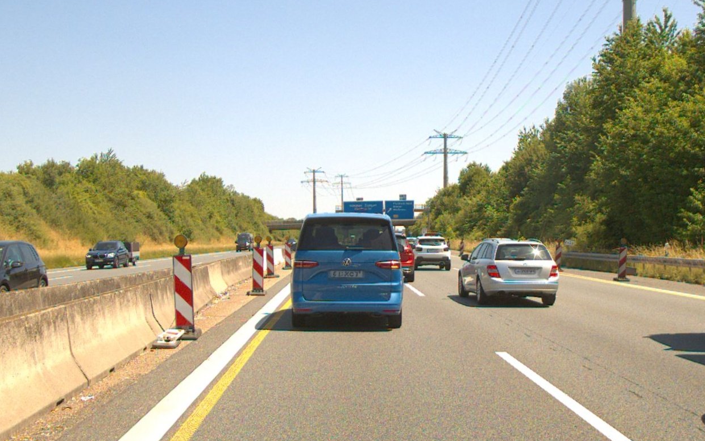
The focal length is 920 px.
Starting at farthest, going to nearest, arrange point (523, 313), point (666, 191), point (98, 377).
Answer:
point (666, 191)
point (523, 313)
point (98, 377)

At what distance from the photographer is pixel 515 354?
11.8 m

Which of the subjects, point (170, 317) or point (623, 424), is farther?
point (170, 317)

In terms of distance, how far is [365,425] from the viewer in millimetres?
7490

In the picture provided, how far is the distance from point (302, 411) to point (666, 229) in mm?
38672

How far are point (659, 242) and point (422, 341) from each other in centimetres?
3324

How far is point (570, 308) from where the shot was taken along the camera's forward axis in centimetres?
1971

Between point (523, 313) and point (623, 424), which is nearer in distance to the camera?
point (623, 424)

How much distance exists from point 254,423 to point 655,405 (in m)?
3.68

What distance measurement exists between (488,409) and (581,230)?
164ft

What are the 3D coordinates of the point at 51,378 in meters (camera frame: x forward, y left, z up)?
(8.31, 2.72, -1.36)

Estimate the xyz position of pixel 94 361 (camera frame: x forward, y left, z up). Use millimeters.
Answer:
(9692, 2723, -1416)

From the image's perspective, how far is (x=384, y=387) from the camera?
928 cm

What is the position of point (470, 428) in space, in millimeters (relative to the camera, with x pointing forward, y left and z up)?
(7389, -952, -1600)

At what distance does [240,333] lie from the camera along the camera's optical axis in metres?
14.5

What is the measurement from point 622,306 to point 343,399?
12832 mm

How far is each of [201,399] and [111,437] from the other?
1727 mm

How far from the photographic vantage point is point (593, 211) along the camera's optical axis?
57.7 m

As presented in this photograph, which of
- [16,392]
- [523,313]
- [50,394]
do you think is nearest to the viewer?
[16,392]

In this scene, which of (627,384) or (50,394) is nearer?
(50,394)

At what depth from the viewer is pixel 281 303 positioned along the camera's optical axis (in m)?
20.8

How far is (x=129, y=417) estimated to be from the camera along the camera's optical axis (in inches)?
307

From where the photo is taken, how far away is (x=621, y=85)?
2499 inches
